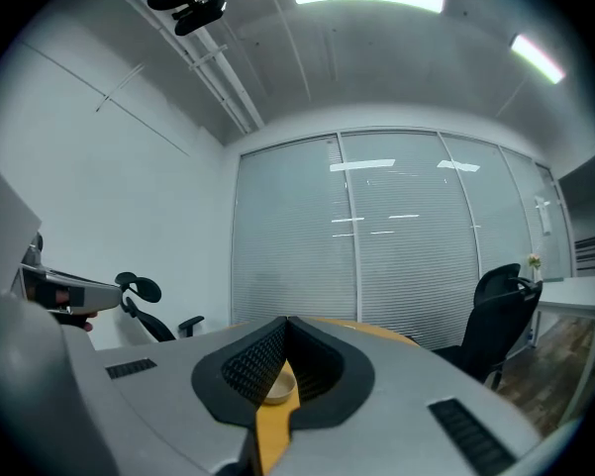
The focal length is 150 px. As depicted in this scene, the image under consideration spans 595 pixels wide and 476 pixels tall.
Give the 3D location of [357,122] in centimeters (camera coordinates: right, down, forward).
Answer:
(56.6, -107.9, 114.6)

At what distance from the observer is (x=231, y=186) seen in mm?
1339

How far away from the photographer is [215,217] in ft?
4.313

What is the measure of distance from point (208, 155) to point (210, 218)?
647 millimetres

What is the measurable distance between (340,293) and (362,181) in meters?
0.853

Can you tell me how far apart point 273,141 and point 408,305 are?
5.901 feet

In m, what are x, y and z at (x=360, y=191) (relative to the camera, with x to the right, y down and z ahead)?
(0.480, -0.353, 1.063)

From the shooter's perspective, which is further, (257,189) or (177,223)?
(257,189)

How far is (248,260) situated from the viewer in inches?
46.73

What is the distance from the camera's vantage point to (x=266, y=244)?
3.851 feet

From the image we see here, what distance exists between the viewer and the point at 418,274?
857mm

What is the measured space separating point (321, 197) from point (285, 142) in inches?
26.54

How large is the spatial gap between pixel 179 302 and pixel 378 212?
1.625 m

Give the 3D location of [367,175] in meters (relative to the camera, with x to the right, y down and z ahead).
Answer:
(0.552, -0.491, 1.070)

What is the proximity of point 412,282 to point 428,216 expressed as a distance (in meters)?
0.500

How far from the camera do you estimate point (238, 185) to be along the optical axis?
4.441ft

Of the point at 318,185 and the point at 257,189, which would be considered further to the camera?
the point at 257,189

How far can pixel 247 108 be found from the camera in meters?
1.142

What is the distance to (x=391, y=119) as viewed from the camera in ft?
3.515

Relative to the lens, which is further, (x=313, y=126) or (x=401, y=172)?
(x=313, y=126)

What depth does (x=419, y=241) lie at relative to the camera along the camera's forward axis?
894mm

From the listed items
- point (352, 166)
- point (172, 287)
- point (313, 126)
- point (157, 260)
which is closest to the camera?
point (157, 260)

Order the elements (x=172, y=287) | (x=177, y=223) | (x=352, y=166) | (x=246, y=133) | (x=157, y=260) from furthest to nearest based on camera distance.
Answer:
(x=246, y=133)
(x=352, y=166)
(x=177, y=223)
(x=172, y=287)
(x=157, y=260)
